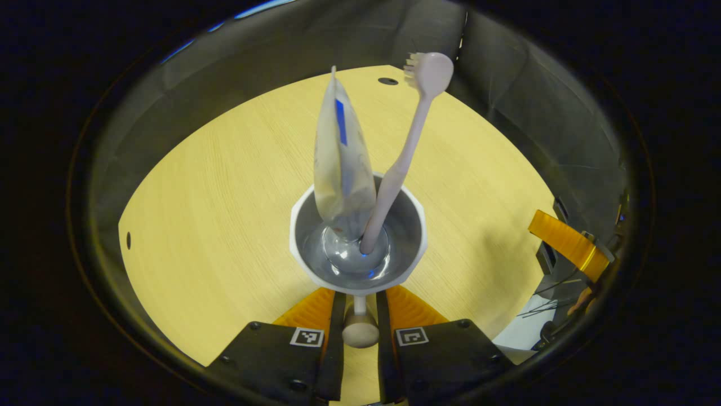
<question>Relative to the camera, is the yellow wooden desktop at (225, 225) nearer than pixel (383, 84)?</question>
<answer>Yes</answer>
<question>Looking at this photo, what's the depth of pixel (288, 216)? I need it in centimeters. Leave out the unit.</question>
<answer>21.1</answer>
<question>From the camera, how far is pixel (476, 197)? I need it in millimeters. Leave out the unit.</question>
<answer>244</answer>
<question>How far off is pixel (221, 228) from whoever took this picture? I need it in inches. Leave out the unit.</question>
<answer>7.5</answer>
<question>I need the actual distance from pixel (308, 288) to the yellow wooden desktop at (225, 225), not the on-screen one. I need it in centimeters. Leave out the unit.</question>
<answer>15.0</answer>
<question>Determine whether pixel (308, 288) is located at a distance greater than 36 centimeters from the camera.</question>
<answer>No</answer>
